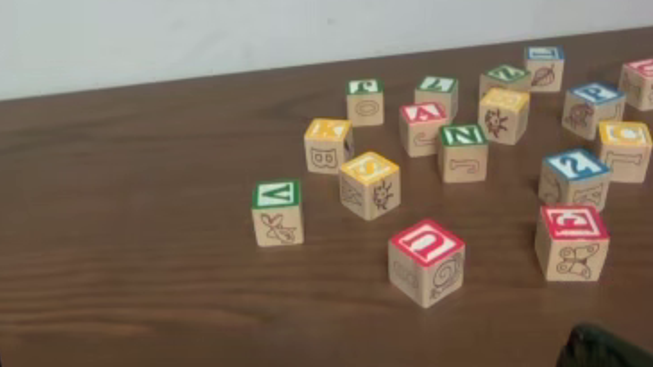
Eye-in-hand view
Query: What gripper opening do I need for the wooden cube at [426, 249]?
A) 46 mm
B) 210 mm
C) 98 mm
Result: A)
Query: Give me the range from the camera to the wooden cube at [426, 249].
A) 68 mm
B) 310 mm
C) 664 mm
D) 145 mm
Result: B)
